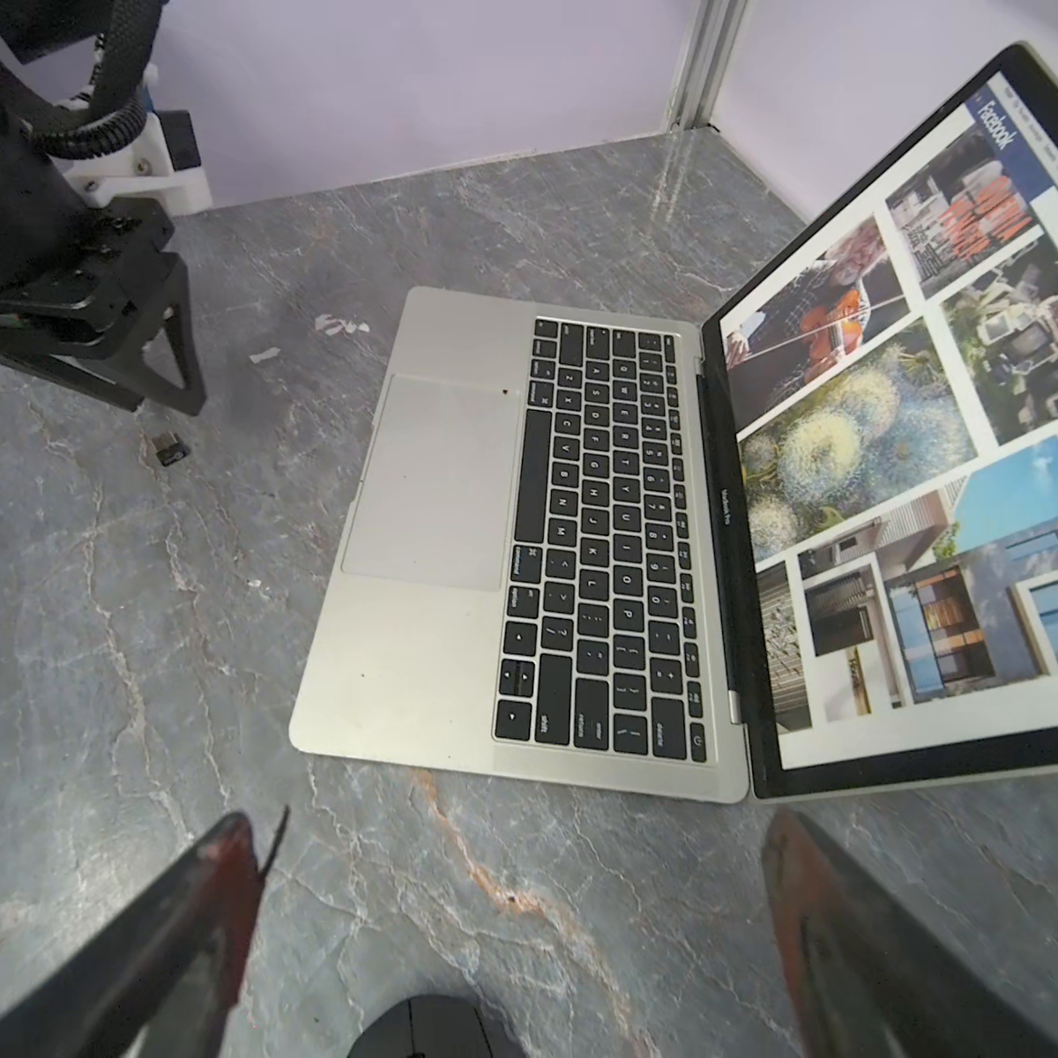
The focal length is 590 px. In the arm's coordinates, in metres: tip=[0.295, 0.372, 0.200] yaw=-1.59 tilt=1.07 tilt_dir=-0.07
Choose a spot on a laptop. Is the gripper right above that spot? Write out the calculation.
Laptop: pixel (919, 523)
Spot straight below the gripper: (474, 914)
Offset right in the picture ≈ 0.178 m
Offset up in the picture ≈ 0.126 m
Picture right, in the arm's axes = (cos(yaw), sin(yaw)) = (cos(-1.59), sin(-1.59)) = (-0.019, -1.000)
Picture up, in the arm's axes = (-sin(yaw), cos(yaw)) = (1.000, -0.019)
Move = offset right · picture right + offset up · picture up = 0.178 · (-0.019, -1.000) + 0.126 · (1.000, -0.019) = (0.123, -0.180) m
New position = tip + move = (0.295, 0.372) + (0.123, -0.180) = (0.418, 0.192) m
Length of the move = √(0.123² + (-0.180)²) = 0.218 m
Lined up (within 0.02 m)? 0.218 ≥ 0.02, so no
